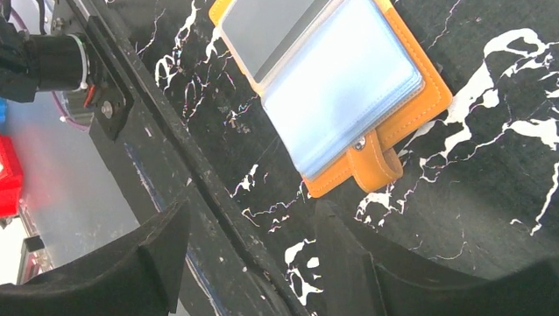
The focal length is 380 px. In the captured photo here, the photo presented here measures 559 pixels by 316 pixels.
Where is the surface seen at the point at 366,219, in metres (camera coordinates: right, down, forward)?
(0.052, 0.037, 0.233)

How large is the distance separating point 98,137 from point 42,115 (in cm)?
19.6

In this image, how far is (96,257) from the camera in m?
0.085

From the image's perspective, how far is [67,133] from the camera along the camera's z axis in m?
0.521

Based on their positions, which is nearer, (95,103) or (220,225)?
(220,225)

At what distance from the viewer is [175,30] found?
12.58 inches

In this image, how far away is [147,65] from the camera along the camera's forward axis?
1.176 feet

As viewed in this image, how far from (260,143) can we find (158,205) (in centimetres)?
17.3

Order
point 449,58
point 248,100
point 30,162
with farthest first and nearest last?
point 30,162 > point 248,100 > point 449,58

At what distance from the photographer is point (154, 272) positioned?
0.308 feet

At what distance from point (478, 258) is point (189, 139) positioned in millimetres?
239

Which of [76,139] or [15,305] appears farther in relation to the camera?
[76,139]

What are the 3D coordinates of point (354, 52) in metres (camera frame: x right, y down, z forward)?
(0.038, -0.055, 0.198)

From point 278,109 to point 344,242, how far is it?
154 millimetres

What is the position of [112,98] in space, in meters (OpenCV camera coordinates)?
(-0.184, -0.066, 0.407)

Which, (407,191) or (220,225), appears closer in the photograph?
(407,191)

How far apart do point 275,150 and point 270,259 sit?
0.088 metres

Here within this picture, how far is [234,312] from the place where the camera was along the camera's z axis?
13.47 inches

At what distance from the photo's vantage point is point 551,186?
170 mm

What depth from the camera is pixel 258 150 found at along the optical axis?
282 mm

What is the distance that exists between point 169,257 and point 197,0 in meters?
0.242

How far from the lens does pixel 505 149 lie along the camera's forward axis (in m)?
0.179

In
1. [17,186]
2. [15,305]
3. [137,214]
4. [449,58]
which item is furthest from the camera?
[17,186]
